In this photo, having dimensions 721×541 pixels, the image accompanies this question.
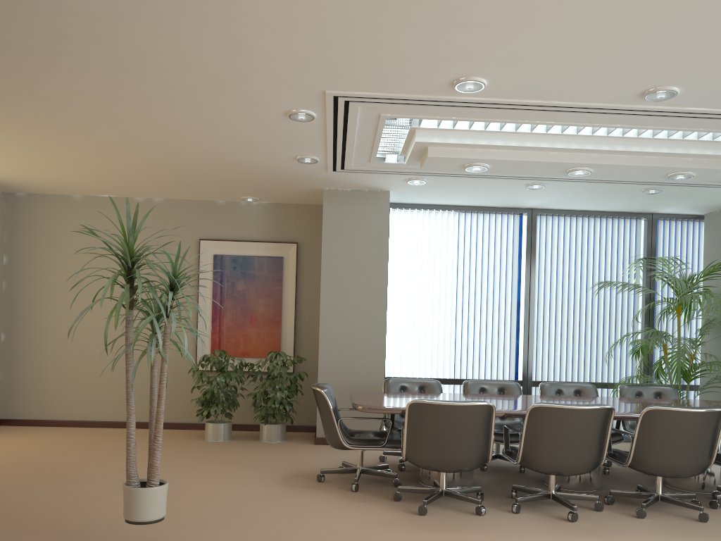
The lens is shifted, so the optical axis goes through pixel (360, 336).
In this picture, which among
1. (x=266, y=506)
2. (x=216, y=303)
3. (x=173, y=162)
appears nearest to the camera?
(x=266, y=506)

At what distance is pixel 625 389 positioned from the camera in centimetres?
677

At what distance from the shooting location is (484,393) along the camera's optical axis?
266 inches

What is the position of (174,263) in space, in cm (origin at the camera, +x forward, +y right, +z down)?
(352, -105, -41)

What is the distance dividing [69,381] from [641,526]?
695 cm

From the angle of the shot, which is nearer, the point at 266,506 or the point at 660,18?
the point at 660,18

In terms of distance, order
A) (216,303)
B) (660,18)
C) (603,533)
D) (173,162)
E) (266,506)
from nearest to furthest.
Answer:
(660,18) → (603,533) → (266,506) → (173,162) → (216,303)

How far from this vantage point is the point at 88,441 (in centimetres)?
715

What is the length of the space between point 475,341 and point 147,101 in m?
5.04

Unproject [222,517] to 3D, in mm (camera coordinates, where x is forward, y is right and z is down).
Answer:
(4357, -971, 1268)

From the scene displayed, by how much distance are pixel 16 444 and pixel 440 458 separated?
492 cm

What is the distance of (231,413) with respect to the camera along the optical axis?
27.0 feet

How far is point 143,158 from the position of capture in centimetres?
632

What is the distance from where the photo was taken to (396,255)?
8.16 metres

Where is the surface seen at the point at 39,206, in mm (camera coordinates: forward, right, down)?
(8127, -4198, -1708)

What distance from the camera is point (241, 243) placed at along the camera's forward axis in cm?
819

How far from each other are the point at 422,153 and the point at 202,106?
1.92m

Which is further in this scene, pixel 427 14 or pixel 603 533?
pixel 603 533

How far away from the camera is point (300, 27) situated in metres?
3.53

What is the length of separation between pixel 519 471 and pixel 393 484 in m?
1.48

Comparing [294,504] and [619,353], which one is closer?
[294,504]

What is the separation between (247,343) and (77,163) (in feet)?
9.62

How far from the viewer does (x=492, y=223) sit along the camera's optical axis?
823 centimetres
